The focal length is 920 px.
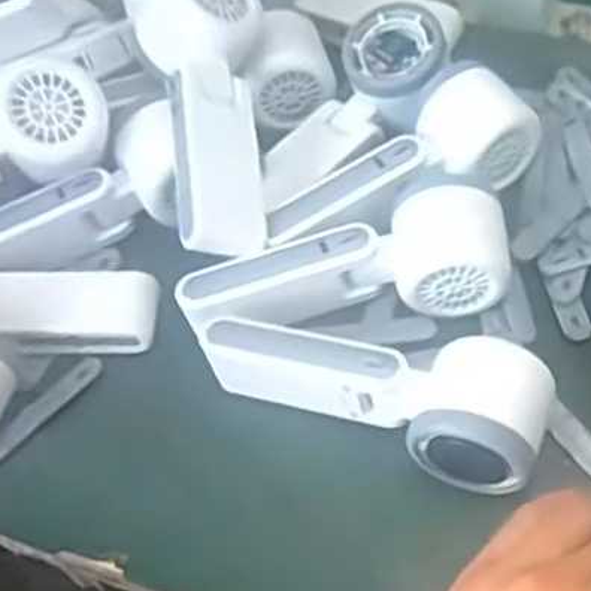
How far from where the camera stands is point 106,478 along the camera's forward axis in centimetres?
46.9

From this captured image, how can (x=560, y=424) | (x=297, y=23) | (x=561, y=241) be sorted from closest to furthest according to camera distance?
1. (x=560, y=424)
2. (x=561, y=241)
3. (x=297, y=23)

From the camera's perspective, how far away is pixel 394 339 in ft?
1.55

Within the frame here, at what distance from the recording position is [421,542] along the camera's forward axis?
1.377ft

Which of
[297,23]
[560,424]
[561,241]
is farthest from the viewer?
[297,23]

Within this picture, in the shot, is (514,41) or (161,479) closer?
(161,479)

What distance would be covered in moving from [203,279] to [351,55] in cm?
16.6

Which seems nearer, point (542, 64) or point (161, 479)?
point (161, 479)

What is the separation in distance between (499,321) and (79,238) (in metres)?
0.23

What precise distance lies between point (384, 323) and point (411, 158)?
0.291 ft

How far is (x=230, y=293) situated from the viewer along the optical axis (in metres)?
0.46

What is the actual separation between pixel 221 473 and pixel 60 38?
275 millimetres

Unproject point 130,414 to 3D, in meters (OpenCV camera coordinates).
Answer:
(-0.084, 0.062, 0.479)

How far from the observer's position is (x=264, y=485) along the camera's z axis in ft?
1.50

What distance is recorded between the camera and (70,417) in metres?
0.48

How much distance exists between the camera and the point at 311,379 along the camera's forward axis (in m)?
0.43

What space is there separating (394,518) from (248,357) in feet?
0.34

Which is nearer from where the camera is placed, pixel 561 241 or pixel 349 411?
pixel 349 411

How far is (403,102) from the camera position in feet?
1.72

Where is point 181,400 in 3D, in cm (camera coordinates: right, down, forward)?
(-5.8, 5.4, 47.7)

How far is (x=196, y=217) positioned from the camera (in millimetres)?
463

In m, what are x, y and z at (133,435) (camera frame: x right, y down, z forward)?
(-0.082, 0.072, 0.475)
